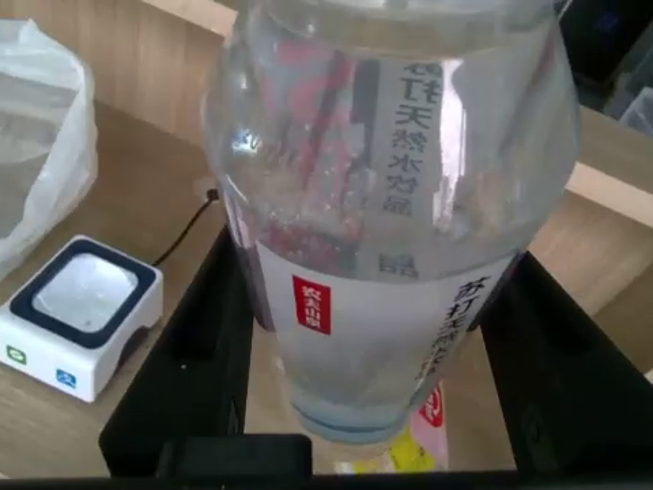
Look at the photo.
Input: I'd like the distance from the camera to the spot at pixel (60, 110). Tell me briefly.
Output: About 18.4 inches from the camera.
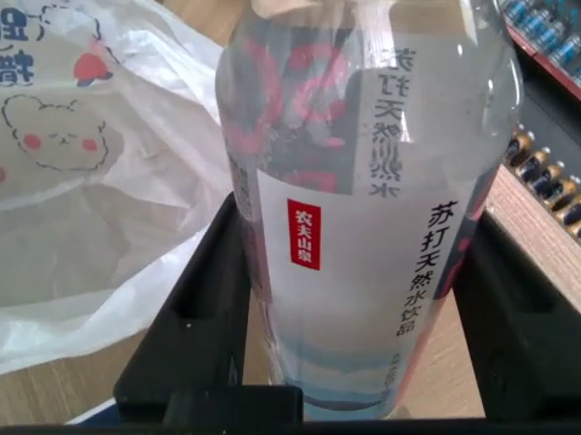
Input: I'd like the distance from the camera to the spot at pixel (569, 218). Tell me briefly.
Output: About 56.1 inches from the camera.
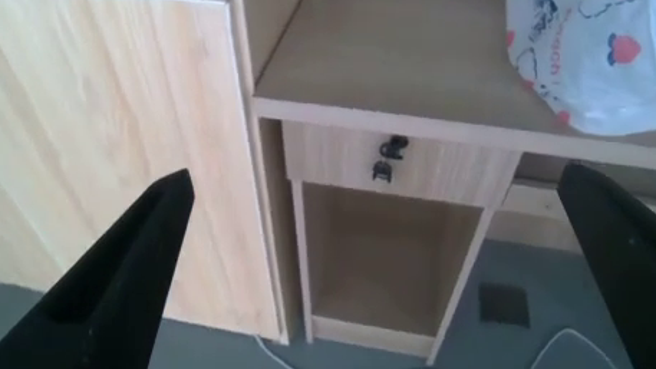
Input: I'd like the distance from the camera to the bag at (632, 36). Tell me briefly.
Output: About 16.0 inches from the camera.
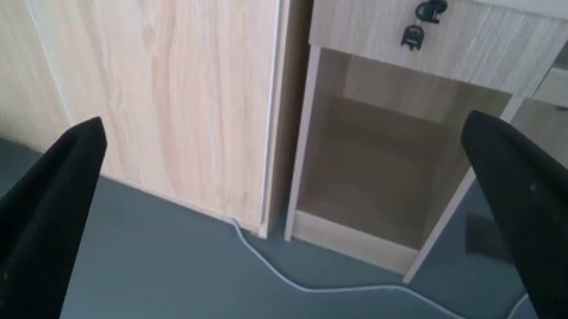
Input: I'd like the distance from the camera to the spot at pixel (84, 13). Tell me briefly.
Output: About 25.6 inches from the camera.
